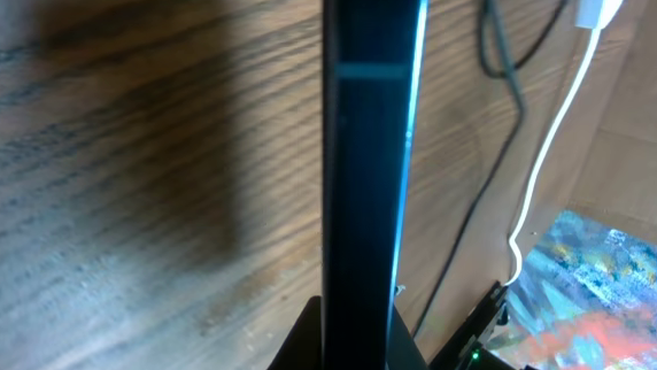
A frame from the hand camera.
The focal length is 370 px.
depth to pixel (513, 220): 0.530 metres
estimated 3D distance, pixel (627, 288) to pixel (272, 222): 1.048 metres
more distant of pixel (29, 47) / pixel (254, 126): pixel (254, 126)
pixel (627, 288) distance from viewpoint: 0.874 metres
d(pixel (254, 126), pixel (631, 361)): 1.225 metres
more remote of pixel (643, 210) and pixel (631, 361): pixel (631, 361)
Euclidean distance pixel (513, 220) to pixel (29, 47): 0.562 metres
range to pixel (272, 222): 0.173 metres
